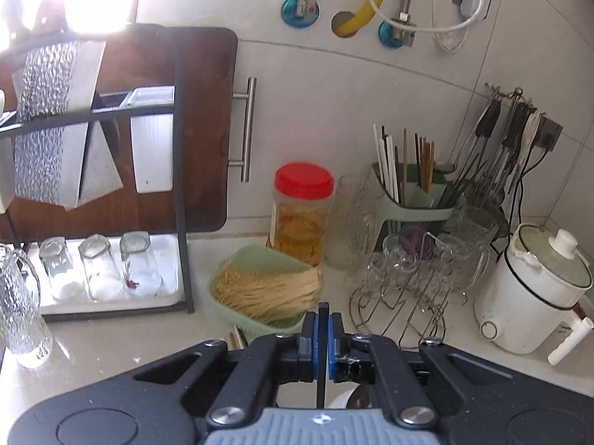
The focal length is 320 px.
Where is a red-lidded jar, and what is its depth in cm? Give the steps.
Position in the image: (303, 188)
Endpoints: (273, 208), (326, 216)
Size in the image = sqrt((326 - 273)**2 + (216 - 208)**2) = 54 px
True size ~ 8.4 cm
Depth = focal length * true size / size in the image = 320 * 8.4 / 54 = 49.8 cm
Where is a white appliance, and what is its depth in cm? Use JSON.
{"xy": [535, 286], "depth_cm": 41.6}
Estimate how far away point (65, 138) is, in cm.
23.6
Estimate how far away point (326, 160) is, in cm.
55.1
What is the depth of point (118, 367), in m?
0.332
